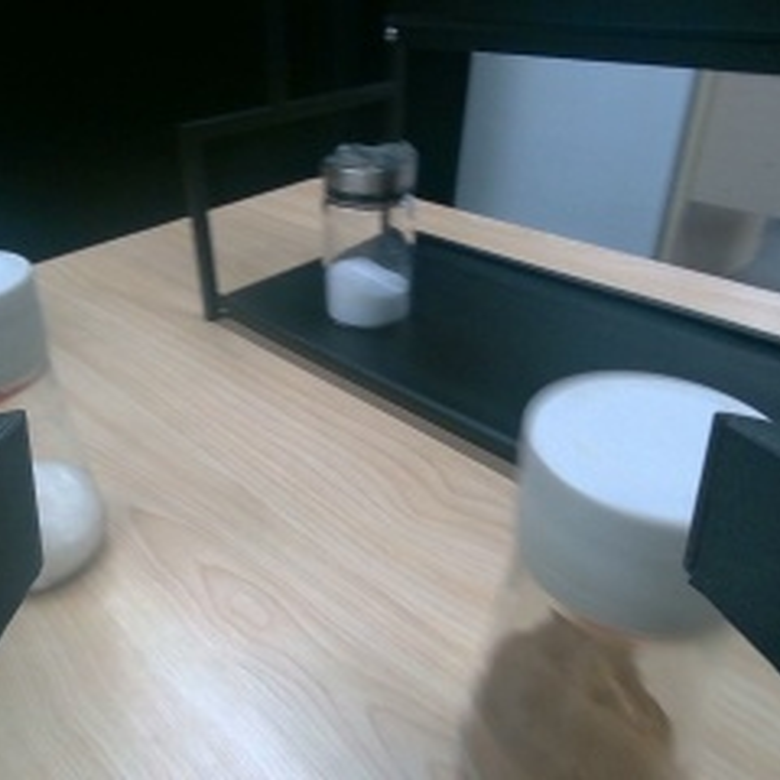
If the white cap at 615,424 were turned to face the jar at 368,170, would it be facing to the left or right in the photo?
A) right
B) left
B
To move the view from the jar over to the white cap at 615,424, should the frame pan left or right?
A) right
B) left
A
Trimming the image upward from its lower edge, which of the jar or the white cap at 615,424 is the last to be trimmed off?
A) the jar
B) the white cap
A
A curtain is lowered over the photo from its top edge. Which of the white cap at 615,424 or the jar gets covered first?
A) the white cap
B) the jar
B
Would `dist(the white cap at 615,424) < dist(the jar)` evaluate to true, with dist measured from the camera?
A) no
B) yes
B
